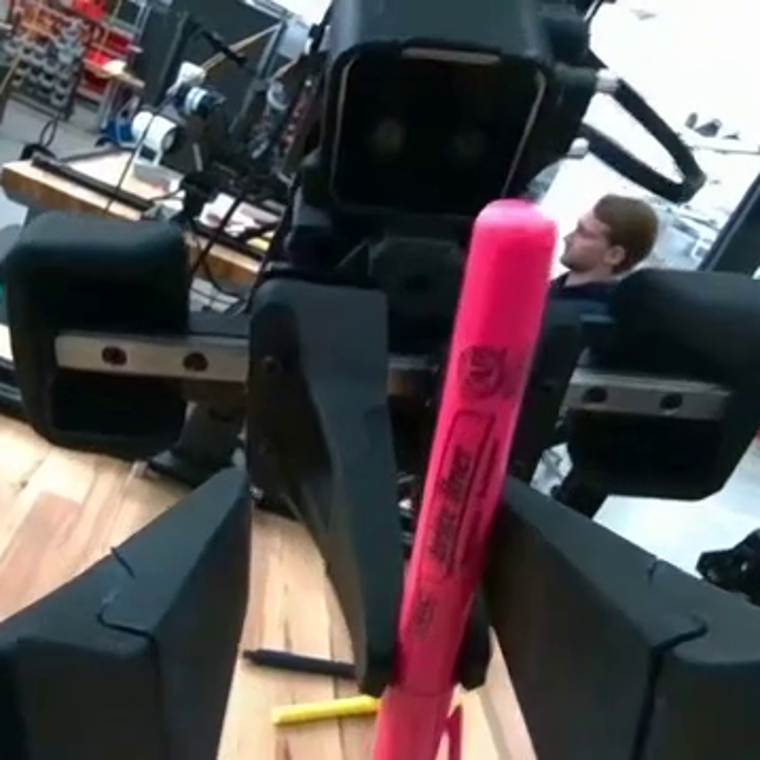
(1) I'm trying to aim at the pink highlighter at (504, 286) — tell me the sideways and up/down shift.
[A] right 1.0 cm, then down 4.1 cm
[B] right 1.0 cm, then up 4.1 cm
Solution: B
(2) How far away from the viewer does the pink highlighter sit?
[A] 3.6 cm
[B] 7.1 cm
[C] 1.8 cm
[D] 0.9 cm
Solution: B
